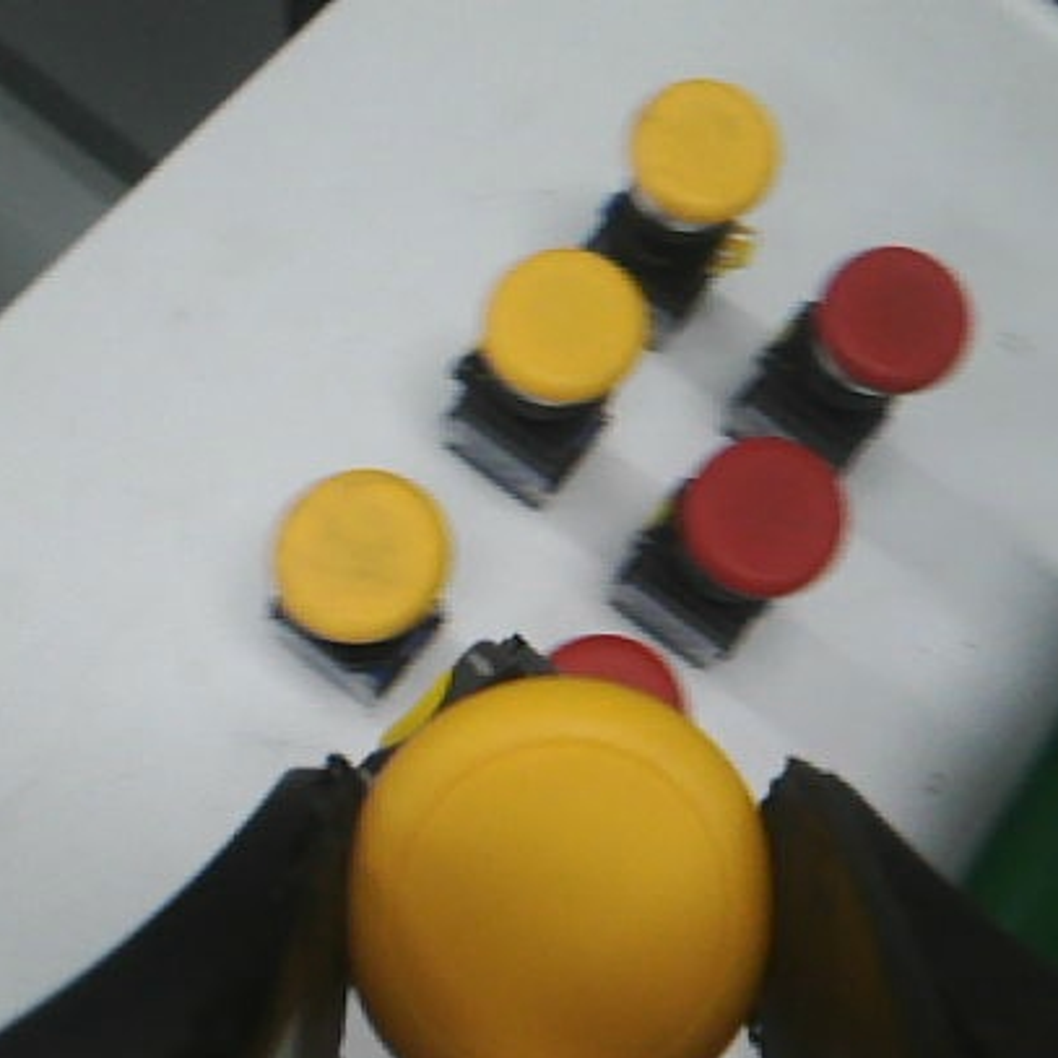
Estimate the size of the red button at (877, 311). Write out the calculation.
Actual span: about 3.5 cm
Edge pixels: (827, 286), (959, 352)
Apparent span = sqrt((959 - 827)^2 + (352 - 286)^2) = 148 px
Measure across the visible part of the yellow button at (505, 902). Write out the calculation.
Actual span: about 3.8 cm
Edge pixels: (352, 902), (768, 902)
Apparent span = 768 - 352 = 416 px
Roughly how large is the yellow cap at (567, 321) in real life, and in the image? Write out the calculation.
Actual span: about 3.7 cm
Edge pixels: (530, 397), (600, 257)
Apparent span = sqrt((600 - 530)^2 + (397 - 257)^2) = 157 px
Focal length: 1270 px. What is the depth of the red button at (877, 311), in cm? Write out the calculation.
Distance = focal length * actual span / apparent span = 1270 * 3.5 / 148 = 30.0 cm
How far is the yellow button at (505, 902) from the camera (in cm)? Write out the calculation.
Distance = focal length * actual span / apparent span = 1270 * 3.8 / 416 = 11.6 cm
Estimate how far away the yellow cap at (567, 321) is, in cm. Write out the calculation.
Distance = focal length * actual span / apparent span = 1270 * 3.7 / 157 = 29.9 cm
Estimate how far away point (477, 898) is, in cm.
11.3
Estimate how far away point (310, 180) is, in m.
0.372
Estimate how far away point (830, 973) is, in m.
0.102
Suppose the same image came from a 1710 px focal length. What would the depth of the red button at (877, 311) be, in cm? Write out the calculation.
Distance = focal length * actual span / apparent span = 1710 * 3.5 / 148 = 40.4 cm
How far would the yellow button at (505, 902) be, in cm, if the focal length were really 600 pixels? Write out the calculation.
Distance = focal length * actual span / apparent span = 600 * 3.8 / 416 = 5.5 cm
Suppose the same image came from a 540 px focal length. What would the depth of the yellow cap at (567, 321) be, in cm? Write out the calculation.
Distance = focal length * actual span / apparent span = 540 * 3.7 / 157 = 12.7 cm
